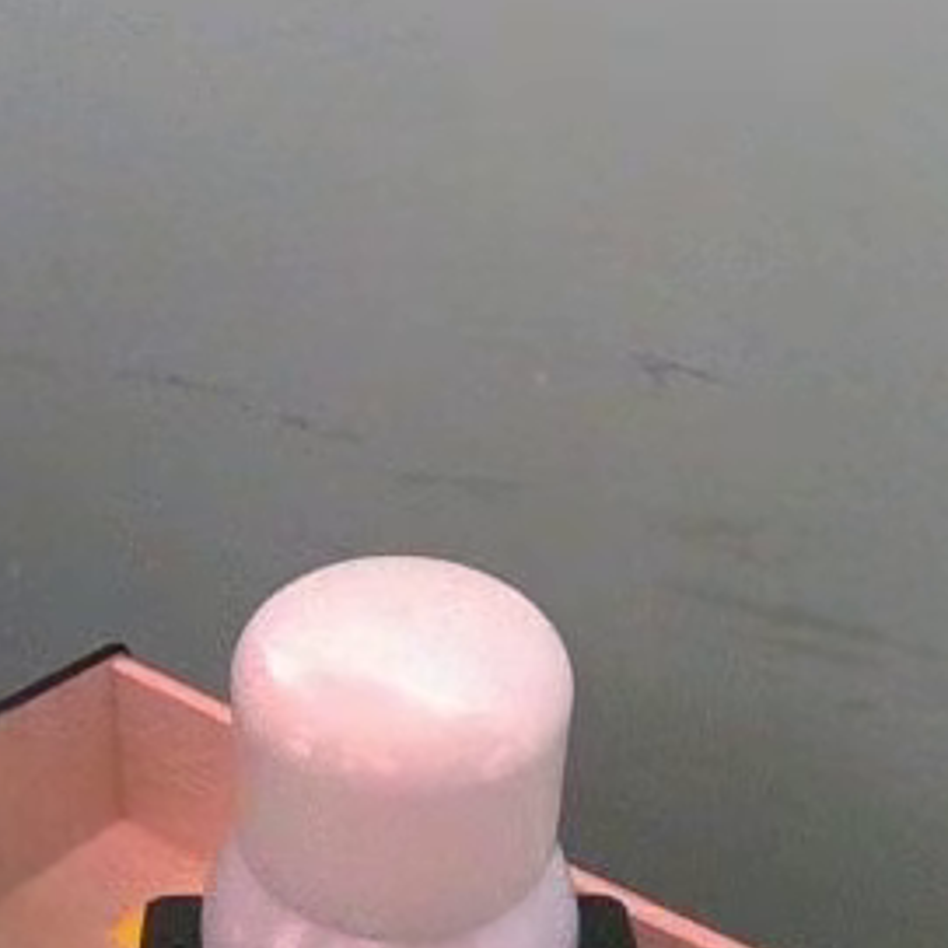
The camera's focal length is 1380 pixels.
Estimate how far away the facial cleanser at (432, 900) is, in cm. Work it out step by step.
Actual span: about 3.9 cm
Edges: (204, 904), (574, 898)
Span in pixels = sqrt((574 - 204)^2 + (904 - 898)^2) = 370 px
Depth = focal length * actual span / span in pixels = 1380 * 3.9 / 370 = 14.5 cm
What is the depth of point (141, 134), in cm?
43.6
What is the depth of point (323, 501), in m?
0.441
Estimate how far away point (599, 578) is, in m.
0.385
